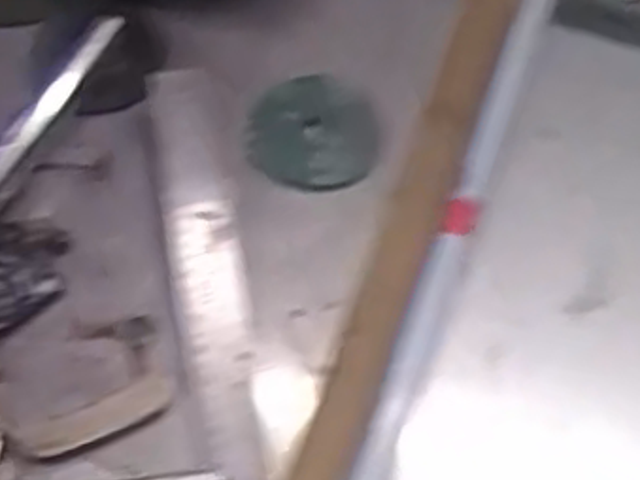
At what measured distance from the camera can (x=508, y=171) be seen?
2.422ft

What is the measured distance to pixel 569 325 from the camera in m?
0.707

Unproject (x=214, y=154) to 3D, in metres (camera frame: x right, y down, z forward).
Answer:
(-0.069, -0.056, 0.745)

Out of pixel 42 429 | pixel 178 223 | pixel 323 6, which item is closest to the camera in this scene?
pixel 42 429

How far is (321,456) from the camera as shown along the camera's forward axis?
2.137 ft

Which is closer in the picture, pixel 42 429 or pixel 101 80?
pixel 42 429

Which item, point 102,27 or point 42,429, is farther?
point 102,27

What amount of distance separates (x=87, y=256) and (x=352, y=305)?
0.166m

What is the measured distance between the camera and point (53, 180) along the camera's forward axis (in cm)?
73.0

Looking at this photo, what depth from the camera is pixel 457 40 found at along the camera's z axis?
785 mm

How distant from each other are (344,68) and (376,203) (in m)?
0.117

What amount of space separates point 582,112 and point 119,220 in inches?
12.28

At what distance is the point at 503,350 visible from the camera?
685 mm

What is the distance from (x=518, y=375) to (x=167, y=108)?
281mm

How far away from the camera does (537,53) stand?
2.582 feet

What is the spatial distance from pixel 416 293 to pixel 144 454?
18.1 centimetres

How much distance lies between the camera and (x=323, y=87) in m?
0.796

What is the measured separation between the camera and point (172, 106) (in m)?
0.758

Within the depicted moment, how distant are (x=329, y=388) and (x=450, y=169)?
16.2cm

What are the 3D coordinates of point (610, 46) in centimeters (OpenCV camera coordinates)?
(19.7, -13.2, 79.5)

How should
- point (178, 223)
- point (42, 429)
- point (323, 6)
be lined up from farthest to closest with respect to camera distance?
1. point (323, 6)
2. point (178, 223)
3. point (42, 429)

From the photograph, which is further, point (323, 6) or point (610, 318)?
point (323, 6)

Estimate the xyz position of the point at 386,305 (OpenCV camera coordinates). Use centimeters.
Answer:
(3.9, 3.8, 68.9)
